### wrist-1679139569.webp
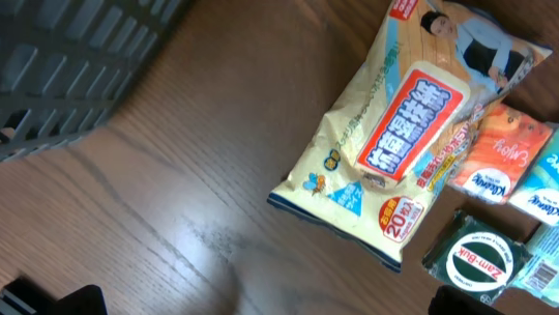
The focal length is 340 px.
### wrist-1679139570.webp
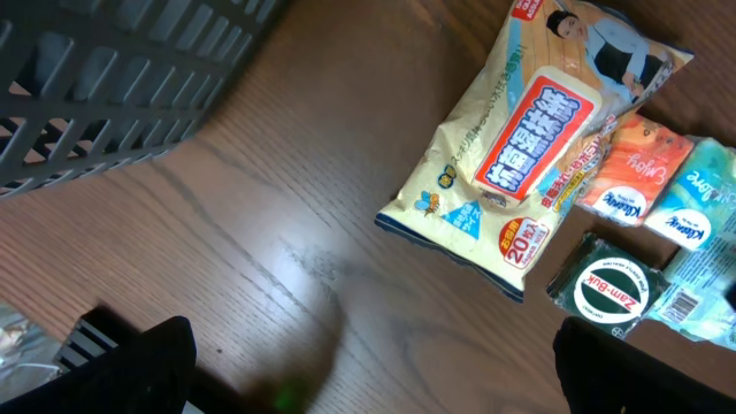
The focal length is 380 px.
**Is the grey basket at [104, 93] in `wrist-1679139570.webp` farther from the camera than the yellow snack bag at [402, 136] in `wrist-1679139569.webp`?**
no

